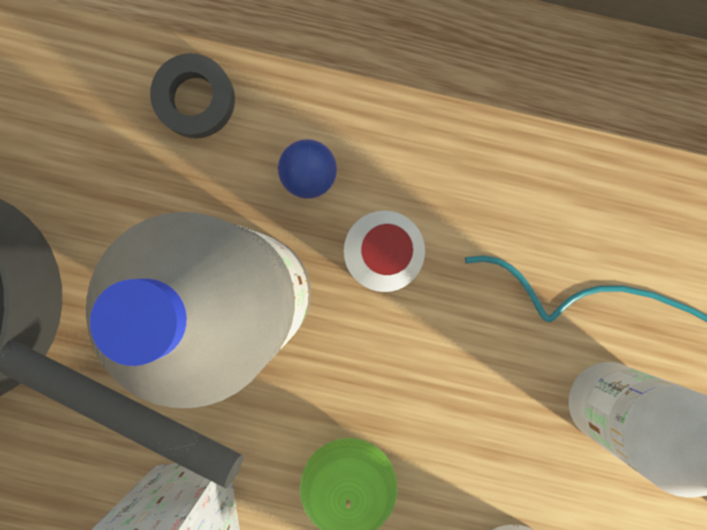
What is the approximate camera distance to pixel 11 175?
1.892 ft

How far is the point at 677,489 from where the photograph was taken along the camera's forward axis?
42.4 cm

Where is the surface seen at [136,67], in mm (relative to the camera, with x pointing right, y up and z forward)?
(-163, 148, 577)

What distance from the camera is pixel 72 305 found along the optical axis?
0.576m

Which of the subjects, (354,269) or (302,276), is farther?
(302,276)

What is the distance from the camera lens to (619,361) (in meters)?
0.576

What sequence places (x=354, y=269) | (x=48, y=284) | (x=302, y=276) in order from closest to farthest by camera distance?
(x=354, y=269) < (x=302, y=276) < (x=48, y=284)

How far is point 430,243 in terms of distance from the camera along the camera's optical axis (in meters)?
0.576

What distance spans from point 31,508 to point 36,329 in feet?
0.481

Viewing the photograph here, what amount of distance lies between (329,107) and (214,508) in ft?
0.973

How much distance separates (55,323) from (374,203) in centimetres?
25.2

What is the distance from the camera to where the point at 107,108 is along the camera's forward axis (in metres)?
0.577

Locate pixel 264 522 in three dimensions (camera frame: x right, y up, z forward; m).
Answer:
(-0.067, -0.193, 0.576)

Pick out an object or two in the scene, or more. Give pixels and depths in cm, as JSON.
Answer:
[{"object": "bottle", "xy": [193, 307], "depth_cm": 29.0}]

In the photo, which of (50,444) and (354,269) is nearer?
(354,269)

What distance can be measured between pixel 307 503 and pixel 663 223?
33.1 cm

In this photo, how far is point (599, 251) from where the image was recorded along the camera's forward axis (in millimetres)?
576

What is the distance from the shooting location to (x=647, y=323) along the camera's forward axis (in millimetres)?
576
